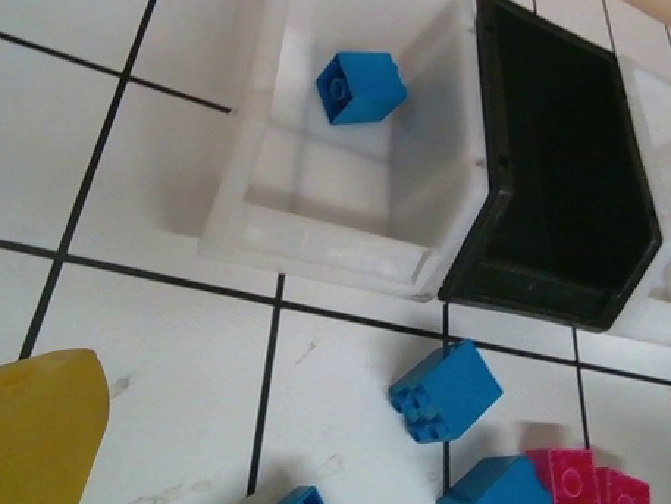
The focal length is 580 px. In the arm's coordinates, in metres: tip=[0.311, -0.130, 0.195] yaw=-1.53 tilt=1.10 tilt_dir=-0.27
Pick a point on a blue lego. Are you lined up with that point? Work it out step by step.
Blue lego: pixel (450, 387)
Going straight down, the gripper lands at: (151, 461)
Offset right in the image ~ 0.125 m
Offset up in the image ~ 0.035 m
Image right, in the arm's axes = (cos(yaw), sin(yaw)) = (cos(-1.53), sin(-1.53)) = (0.041, -0.999)
Image up, in the arm's axes = (-sin(yaw), cos(yaw)) = (0.999, 0.041)
Move = offset right * image right + offset up * image up = 0.125 * (0.041, -0.999) + 0.035 * (0.999, 0.041) = (0.040, -0.123) m
Target = tip + move = (0.311, -0.130) + (0.040, -0.123) = (0.351, -0.253) m
Length of the move = sqrt(0.040**2 + (-0.123)**2) = 0.129 m
Lined up (within 0.02 m)? 0.129 >= 0.02, so no
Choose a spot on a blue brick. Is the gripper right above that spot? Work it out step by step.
Blue brick: pixel (502, 485)
Going straight down, the gripper lands at: (151, 461)
Offset right in the image ~ 0.152 m
Offset up in the image ~ -0.006 m
Image right, in the arm's axes = (cos(yaw), sin(yaw)) = (cos(-1.53), sin(-1.53)) = (0.041, -0.999)
Image up, in the arm's axes = (-sin(yaw), cos(yaw)) = (0.999, 0.041)
Move = offset right * image right + offset up * image up = 0.152 * (0.041, -0.999) + (-0.006) * (0.999, 0.041) = (0.000, -0.152) m
Target = tip + move = (0.311, -0.130) + (0.000, -0.152) = (0.311, -0.282) m
Length of the move = sqrt(0.000**2 + (-0.152)**2) = 0.152 m
Lined up (within 0.02 m)? 0.152 >= 0.02, so no
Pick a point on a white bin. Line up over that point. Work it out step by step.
White bin: pixel (369, 206)
Going straight down, the gripper lands at: (151, 461)
Offset right in the image ~ 0.095 m
Offset up in the image ~ 0.137 m
Image right, in the arm's axes = (cos(yaw), sin(yaw)) = (cos(-1.53), sin(-1.53)) = (0.041, -0.999)
Image up, in the arm's axes = (-sin(yaw), cos(yaw)) = (0.999, 0.041)
Move = offset right * image right + offset up * image up = 0.095 * (0.041, -0.999) + 0.137 * (0.999, 0.041) = (0.141, -0.089) m
Target = tip + move = (0.311, -0.130) + (0.141, -0.089) = (0.452, -0.219) m
Length of the move = sqrt(0.141**2 + (-0.089)**2) = 0.167 m
Lined up to begin with (within 0.02 m)? 0.167 >= 0.02, so no
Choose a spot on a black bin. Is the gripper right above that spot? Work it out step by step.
Black bin: pixel (561, 244)
Going straight down, the gripper lands at: (151, 461)
Offset right in the image ~ 0.237 m
Offset up in the image ~ 0.140 m
Image right, in the arm's axes = (cos(yaw), sin(yaw)) = (cos(-1.53), sin(-1.53)) = (0.041, -0.999)
Image up, in the arm's axes = (-sin(yaw), cos(yaw)) = (0.999, 0.041)
Move = offset right * image right + offset up * image up = 0.237 * (0.041, -0.999) + 0.140 * (0.999, 0.041) = (0.150, -0.231) m
Target = tip + move = (0.311, -0.130) + (0.150, -0.231) = (0.461, -0.361) m
Length of the move = sqrt(0.150**2 + (-0.231)**2) = 0.275 m
Lined up (within 0.02 m)? 0.275 >= 0.02, so no
